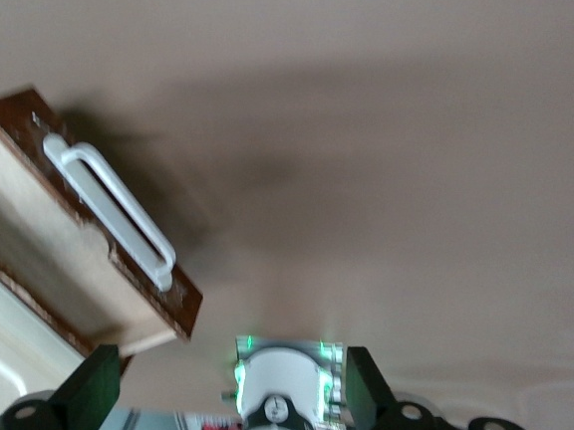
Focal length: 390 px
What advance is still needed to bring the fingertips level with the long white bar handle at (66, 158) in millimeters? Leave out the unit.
242
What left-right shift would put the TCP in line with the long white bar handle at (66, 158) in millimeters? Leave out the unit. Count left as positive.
181
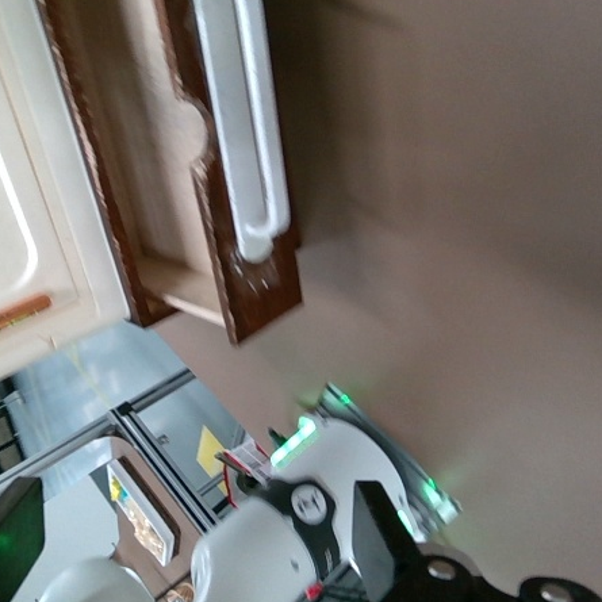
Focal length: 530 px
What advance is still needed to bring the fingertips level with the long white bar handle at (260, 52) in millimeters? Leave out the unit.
178
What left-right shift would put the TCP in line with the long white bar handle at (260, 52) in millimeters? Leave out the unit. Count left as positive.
-30
